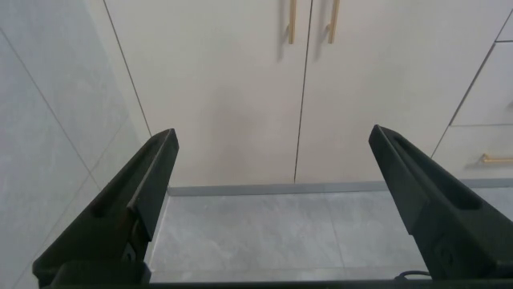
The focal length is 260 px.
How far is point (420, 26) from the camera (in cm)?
49.5
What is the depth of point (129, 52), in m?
0.520
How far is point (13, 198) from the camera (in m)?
0.328
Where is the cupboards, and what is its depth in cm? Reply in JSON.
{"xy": [232, 88], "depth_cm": 57.7}
